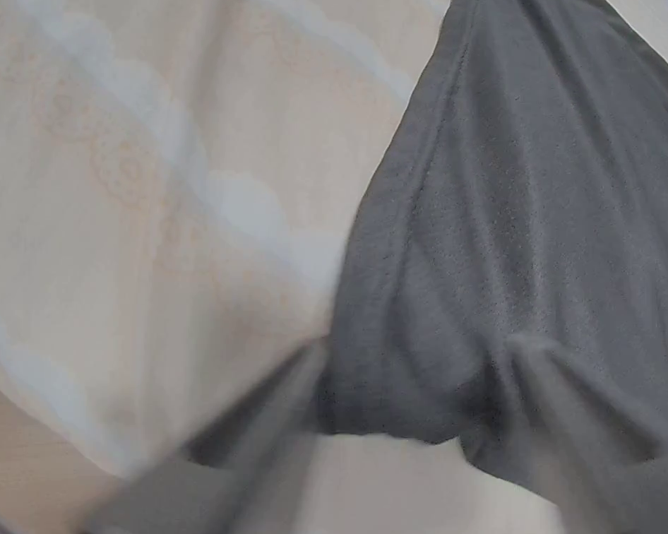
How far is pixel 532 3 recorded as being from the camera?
180 mm

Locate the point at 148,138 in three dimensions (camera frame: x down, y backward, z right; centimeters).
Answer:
(-3.3, -9.7, -5.4)

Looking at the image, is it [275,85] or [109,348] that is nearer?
[109,348]

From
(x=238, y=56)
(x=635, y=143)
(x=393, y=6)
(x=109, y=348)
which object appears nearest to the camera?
(x=109, y=348)

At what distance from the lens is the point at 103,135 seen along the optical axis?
0.093 metres

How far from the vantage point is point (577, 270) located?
14.1 cm

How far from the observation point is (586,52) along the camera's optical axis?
18.8 centimetres

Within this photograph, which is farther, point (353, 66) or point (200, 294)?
point (353, 66)

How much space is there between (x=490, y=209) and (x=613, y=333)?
86 millimetres

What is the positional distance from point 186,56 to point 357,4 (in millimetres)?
80

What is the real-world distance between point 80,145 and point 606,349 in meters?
0.203

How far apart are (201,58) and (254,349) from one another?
0.089 metres

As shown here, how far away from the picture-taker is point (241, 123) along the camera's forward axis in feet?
0.353

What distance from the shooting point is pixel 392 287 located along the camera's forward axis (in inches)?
4.20

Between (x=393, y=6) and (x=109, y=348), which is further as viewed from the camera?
(x=393, y=6)

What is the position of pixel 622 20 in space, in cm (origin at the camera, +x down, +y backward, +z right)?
(-22.6, -22.7, 27.5)

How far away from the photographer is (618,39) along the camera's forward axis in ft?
0.720

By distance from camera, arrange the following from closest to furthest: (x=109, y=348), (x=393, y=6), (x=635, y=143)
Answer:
(x=109, y=348)
(x=393, y=6)
(x=635, y=143)

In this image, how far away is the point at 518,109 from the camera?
0.143m

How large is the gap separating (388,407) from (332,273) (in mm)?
40

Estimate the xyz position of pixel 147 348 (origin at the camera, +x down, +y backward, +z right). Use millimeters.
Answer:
(21, -90, -45)

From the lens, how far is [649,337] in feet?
0.478

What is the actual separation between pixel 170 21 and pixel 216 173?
58 mm
